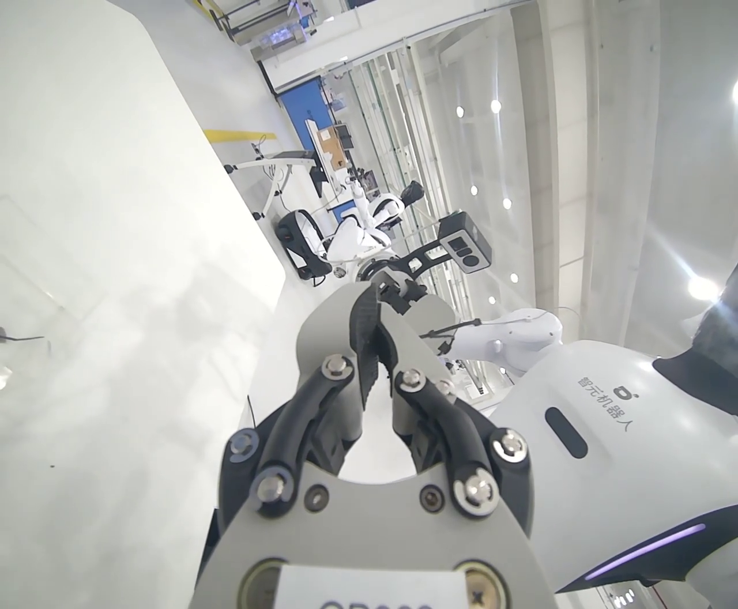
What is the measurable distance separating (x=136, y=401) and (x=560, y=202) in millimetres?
4684

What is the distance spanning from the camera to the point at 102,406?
21.4 centimetres

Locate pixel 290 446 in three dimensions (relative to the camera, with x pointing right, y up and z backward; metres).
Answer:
(-0.021, -0.035, -0.067)

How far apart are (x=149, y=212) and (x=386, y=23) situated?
17.542 feet

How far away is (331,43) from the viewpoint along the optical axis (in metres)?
4.17

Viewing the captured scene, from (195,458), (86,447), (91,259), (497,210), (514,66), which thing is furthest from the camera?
(497,210)

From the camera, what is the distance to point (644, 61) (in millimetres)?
2136

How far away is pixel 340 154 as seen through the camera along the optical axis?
2.45m

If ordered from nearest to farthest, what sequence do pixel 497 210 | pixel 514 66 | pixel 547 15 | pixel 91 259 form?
pixel 91 259, pixel 547 15, pixel 514 66, pixel 497 210

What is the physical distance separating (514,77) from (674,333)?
150.46 inches

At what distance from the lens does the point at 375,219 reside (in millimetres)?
2676

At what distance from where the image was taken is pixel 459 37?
13.703 feet

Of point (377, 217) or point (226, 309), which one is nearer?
point (226, 309)

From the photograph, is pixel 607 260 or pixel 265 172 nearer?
pixel 265 172

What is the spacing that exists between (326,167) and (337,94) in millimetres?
4505

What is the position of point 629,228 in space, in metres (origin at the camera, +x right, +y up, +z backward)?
(2.985, 0.897, -3.080)

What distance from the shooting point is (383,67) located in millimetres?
4860

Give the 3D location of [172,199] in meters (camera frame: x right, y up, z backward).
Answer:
(-0.308, 0.158, -0.403)

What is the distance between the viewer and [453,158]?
5.51 metres

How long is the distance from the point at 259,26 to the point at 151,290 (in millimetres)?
5714

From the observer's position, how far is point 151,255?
32.6 centimetres

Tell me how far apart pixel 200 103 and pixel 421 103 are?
4274 mm
